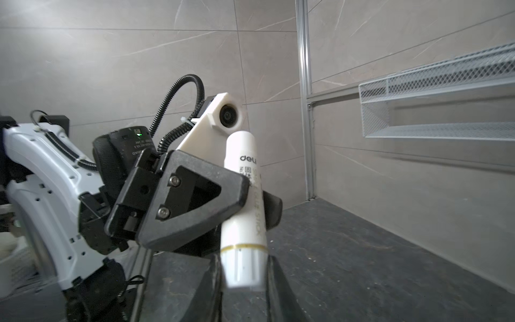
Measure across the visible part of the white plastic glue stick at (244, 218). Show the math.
True span ≈ 8.9 cm
Edge pixels: (244, 131), (244, 290)
Apparent span = 290 − 131 = 159 px
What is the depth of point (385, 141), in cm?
54.9
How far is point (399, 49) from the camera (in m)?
0.474
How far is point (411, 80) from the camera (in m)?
0.433
